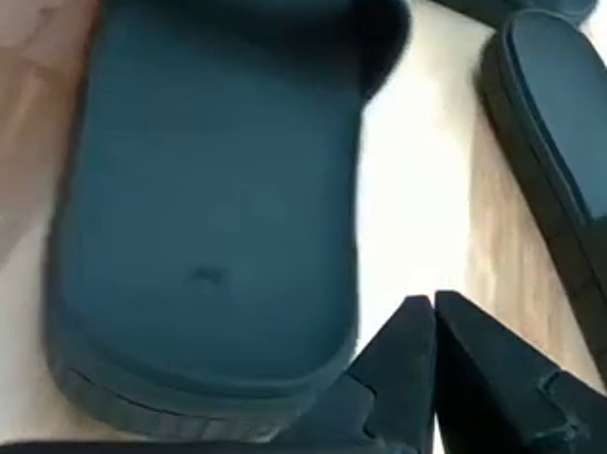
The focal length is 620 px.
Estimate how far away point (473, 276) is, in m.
0.240
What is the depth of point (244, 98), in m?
0.195
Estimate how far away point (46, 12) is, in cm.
21.3
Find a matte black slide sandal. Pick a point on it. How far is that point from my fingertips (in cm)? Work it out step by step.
Where the fingertips would meet: pixel (439, 324), depth: about 11.0 cm
Matte black slide sandal: pixel (255, 18), depth: about 21.6 cm
Ahead = object depth - fingertip depth = 21.6 - 11.0 = 10.6 cm
Right of the fingertips: about -5.4 cm
Down from the fingertips: about -8.8 cm
Straight-line distance = sqrt(ahead^2 + right^2 + down^2) = sqrt(10.6^2 + (-5.4)^2 + (-8.8)^2) = 14.8 cm
